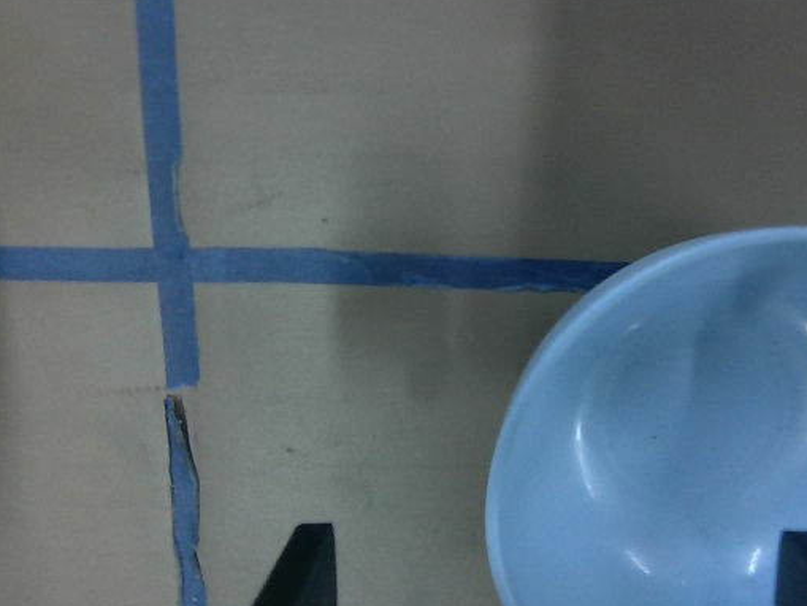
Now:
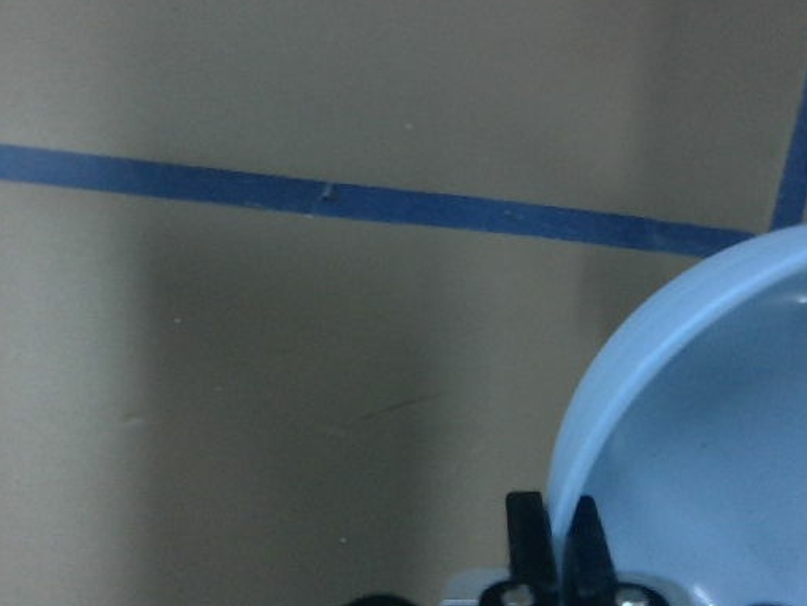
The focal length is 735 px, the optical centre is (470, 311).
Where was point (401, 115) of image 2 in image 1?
out of view
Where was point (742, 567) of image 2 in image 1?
out of view
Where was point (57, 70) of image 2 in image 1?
out of view
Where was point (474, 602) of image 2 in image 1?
on the gripper
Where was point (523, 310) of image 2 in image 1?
out of view
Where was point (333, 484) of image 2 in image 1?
out of view
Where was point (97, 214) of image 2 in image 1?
out of view
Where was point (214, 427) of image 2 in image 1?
out of view
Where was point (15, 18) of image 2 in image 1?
out of view
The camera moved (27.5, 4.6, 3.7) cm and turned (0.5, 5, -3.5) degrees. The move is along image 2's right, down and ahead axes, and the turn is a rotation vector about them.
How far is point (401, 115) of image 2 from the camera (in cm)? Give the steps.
In image 1: out of view, so can't triangulate
Depth ~ 20.6 cm
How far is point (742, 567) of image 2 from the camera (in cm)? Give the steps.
In image 1: out of view, so can't triangulate
Depth ~ 19.9 cm
